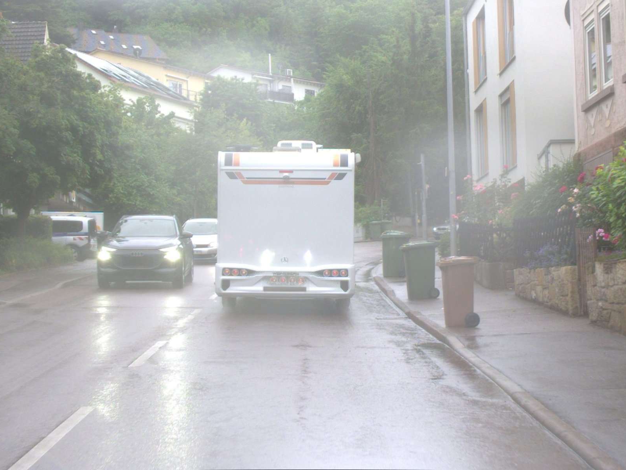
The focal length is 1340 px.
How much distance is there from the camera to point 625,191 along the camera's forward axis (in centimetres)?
1603

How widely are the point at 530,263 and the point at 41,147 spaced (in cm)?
1475

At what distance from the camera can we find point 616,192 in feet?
54.6

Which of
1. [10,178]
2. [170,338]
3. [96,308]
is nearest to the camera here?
[170,338]

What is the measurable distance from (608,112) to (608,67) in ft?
2.80

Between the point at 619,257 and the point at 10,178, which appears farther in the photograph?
the point at 10,178

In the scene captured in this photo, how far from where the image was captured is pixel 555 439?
31.2 ft

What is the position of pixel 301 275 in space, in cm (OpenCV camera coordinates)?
(-19, 62, 2093)

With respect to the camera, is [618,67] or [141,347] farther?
[618,67]

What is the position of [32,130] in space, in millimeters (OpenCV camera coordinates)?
(-7113, -2638, 33984)

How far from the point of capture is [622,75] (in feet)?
81.8

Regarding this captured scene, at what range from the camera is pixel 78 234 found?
2049 inches

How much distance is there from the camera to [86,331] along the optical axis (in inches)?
739

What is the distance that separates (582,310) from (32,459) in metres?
10.9

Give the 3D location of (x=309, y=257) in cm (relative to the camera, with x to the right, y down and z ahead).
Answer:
(-5, 35, 2101)

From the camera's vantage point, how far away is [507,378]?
12.4 meters

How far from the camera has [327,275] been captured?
20.9 metres

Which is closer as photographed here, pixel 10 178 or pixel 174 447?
pixel 174 447

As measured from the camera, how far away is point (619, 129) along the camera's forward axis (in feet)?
79.9

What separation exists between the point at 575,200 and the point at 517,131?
16.9 meters

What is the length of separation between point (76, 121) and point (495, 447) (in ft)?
84.5

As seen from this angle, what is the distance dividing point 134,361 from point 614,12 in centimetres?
1353

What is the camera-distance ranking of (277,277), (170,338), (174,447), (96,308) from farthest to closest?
1. (96,308)
2. (277,277)
3. (170,338)
4. (174,447)
